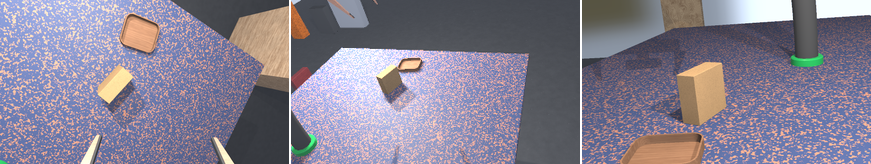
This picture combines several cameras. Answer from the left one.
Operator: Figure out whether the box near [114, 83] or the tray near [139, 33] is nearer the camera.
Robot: box
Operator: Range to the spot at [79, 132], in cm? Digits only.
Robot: 48.7
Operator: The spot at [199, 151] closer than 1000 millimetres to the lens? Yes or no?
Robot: yes
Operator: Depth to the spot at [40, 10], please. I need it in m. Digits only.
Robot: 0.401
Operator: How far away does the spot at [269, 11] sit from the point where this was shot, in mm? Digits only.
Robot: 1295
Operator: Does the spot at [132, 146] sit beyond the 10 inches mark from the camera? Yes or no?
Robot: yes
